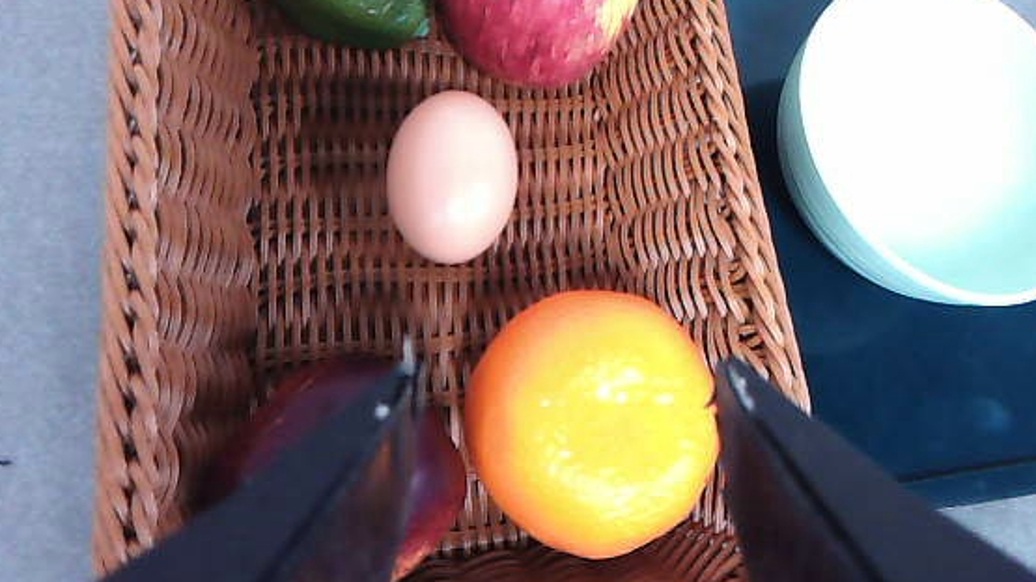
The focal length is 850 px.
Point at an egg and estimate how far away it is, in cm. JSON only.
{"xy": [452, 153], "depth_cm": 27.3}
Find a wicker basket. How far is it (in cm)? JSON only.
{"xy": [258, 258], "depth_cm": 28.4}
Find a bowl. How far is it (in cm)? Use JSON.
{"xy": [941, 155], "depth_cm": 38.8}
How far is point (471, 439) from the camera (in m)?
0.252
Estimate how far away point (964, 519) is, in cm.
34.6
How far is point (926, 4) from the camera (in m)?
0.365
